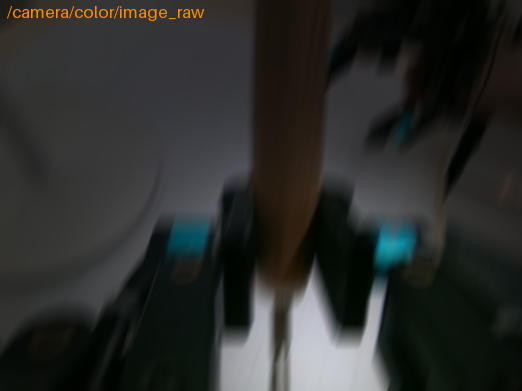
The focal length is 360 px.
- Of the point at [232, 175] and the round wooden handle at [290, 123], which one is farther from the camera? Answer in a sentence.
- Out of the round wooden handle at [290, 123] and the point at [232, 175], the one further from the camera is the point at [232, 175].
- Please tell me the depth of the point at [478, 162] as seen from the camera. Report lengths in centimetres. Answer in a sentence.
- Looking through the camera, the point at [478, 162] is about 120.6 centimeters away.
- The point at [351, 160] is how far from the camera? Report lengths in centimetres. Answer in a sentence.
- The range from the camera to the point at [351, 160] is 37.9 centimeters.
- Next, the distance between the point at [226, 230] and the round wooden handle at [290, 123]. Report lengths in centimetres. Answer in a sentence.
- The estimated distance from the round wooden handle at [290, 123] to the point at [226, 230] is 2.9 centimeters.
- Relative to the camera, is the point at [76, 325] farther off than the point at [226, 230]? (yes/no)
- No.
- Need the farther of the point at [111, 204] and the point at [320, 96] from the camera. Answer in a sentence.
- Out of the point at [111, 204] and the point at [320, 96], the one further from the camera is the point at [111, 204].
